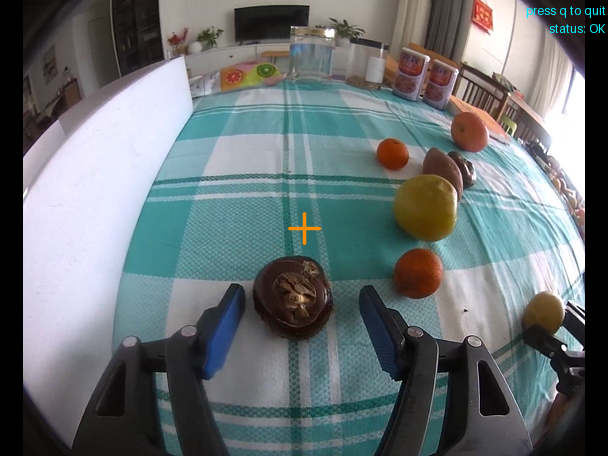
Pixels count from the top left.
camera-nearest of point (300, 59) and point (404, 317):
point (404, 317)
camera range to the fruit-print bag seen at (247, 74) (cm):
31
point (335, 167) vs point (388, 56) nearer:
point (335, 167)
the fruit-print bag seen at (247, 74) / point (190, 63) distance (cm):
263
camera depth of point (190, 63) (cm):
179
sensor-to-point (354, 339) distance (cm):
11
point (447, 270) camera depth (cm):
14
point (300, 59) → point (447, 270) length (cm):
43
